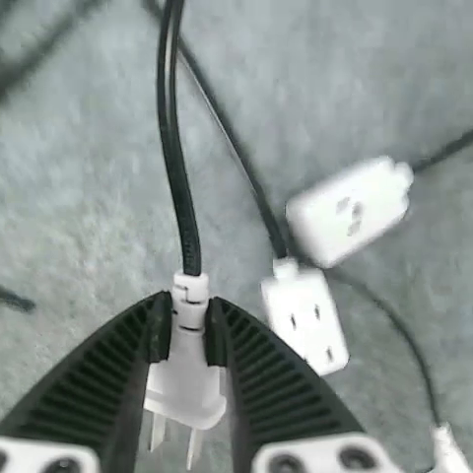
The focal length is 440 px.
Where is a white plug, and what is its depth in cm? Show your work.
Location: (340, 216)
Edges: (298, 240), (412, 178)
Size in the image = √((412 - 298)² + (240 - 178)²) = 130 px
Physical size ≈ 5.8 cm
Depth = focal length · physical size / size in the image = 440 · 5.8 / 130 = 19.6 cm
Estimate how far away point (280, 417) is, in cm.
8.6
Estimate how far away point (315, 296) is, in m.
0.208
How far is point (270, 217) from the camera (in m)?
0.215
